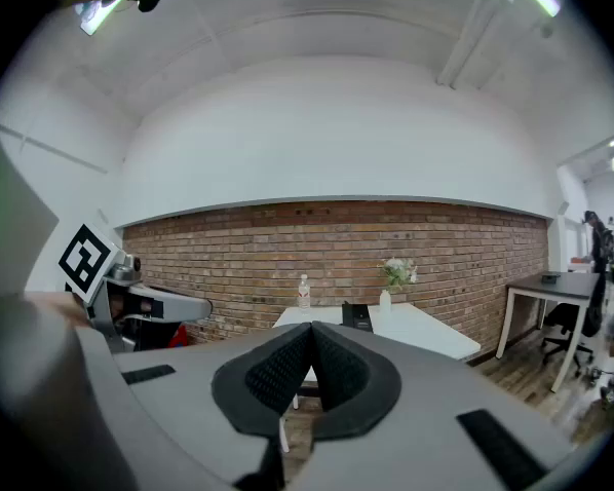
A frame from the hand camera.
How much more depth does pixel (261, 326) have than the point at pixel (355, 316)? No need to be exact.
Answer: 15 in
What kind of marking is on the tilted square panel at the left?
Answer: A blocky black-and-white marker pattern
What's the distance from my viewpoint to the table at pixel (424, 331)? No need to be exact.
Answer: 20 in
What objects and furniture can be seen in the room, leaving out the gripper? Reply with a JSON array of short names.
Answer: ["white table", "clear bottle", "black object on the white table", "white vase with flowers", "dark-topped table with pale legs", "black office chair", "black-and-white square marker"]
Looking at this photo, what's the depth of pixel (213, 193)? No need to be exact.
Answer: 38 in
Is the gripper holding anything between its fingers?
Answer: No, nothing
